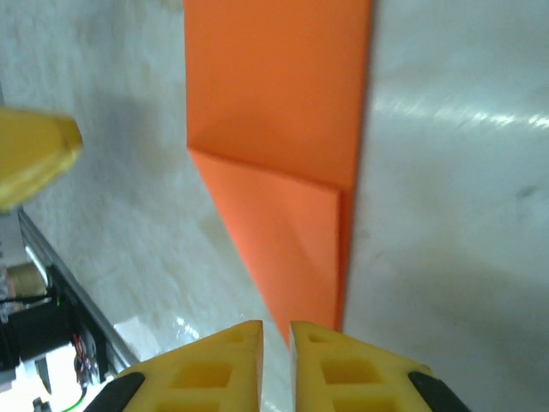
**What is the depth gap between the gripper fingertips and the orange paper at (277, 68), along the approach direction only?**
about 6.2 centimeters

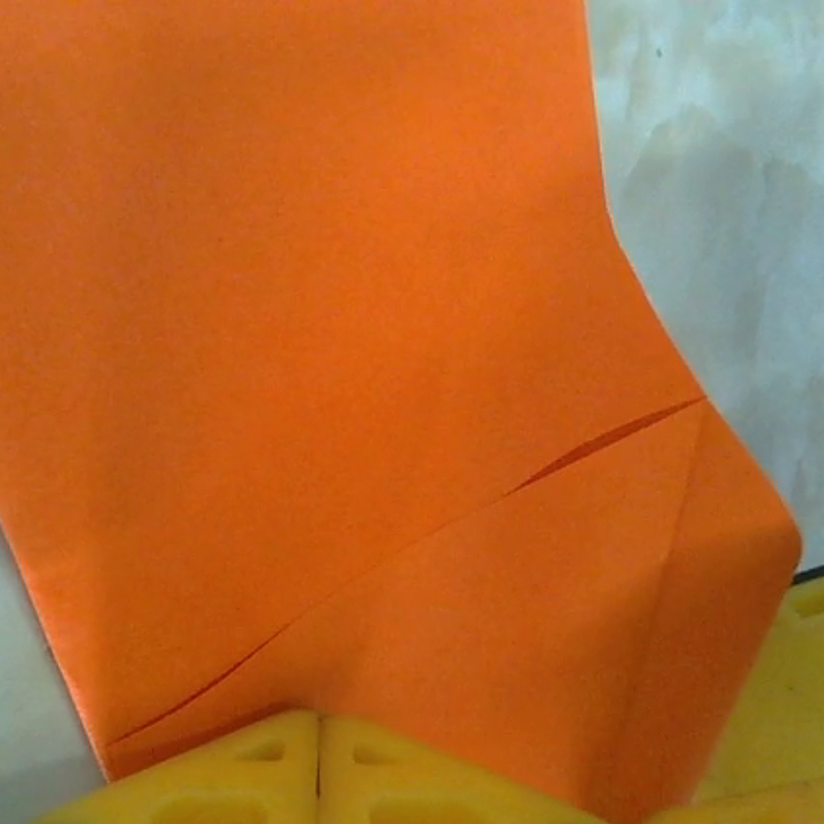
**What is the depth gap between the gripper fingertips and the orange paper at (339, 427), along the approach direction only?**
about 1.6 centimeters

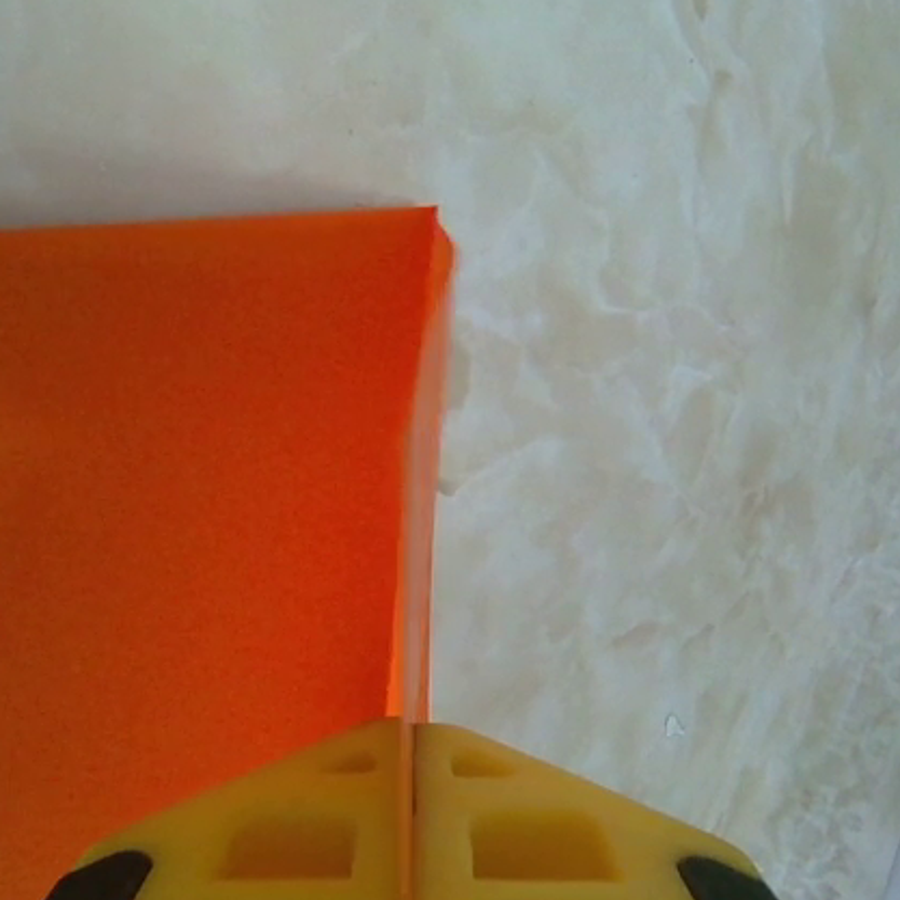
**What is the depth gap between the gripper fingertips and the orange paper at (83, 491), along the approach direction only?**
about 1.7 centimeters

